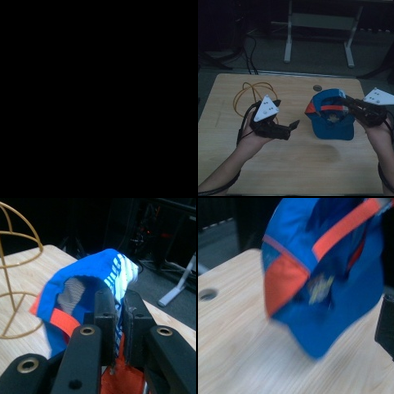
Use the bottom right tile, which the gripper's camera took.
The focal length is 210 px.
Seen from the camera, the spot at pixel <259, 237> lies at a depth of 158.3 cm.
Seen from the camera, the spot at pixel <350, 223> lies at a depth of 20.2 cm.
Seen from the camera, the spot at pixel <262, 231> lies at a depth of 155.8 cm.
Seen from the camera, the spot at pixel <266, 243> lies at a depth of 20.0 cm.
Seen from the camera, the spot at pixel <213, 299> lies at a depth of 47.5 cm.
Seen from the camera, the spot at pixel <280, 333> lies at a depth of 41.1 cm.
